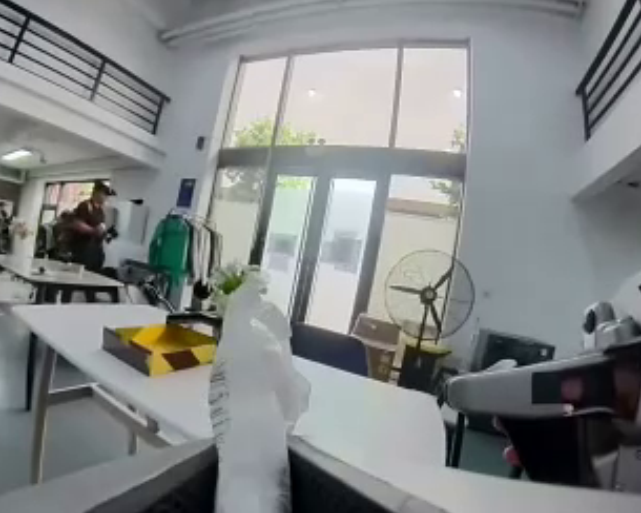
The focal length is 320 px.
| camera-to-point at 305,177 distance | 14.1 feet. |
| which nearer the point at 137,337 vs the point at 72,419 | The point at 137,337. |
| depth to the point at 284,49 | 15.0 feet. |
